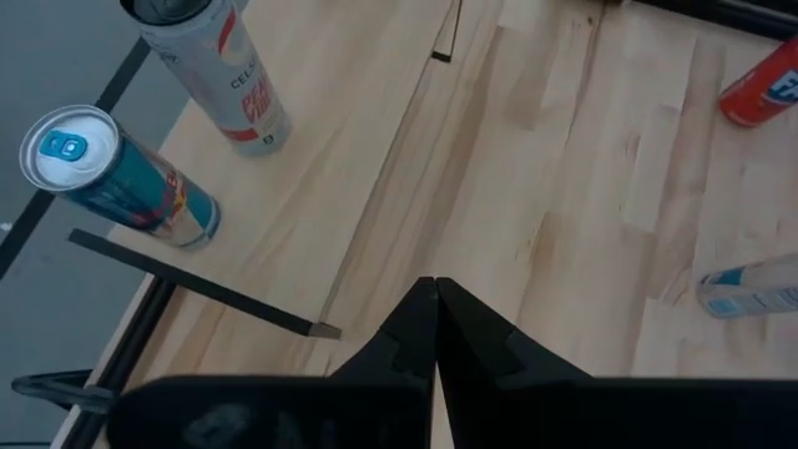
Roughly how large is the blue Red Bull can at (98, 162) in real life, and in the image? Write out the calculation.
True span ≈ 13.5 cm
Edges: (30, 131), (220, 217)
Span in the image = √((220 − 30)² + (217 − 131)²) = 209 px
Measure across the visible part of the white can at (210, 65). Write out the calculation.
True span ≈ 5.2 cm
Edges: (185, 86), (248, 35)
Span in the image = √((248 − 185)² + (86 − 35)²) = 81 px
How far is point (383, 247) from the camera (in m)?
0.490
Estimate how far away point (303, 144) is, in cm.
36.6
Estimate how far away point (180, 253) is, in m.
0.333
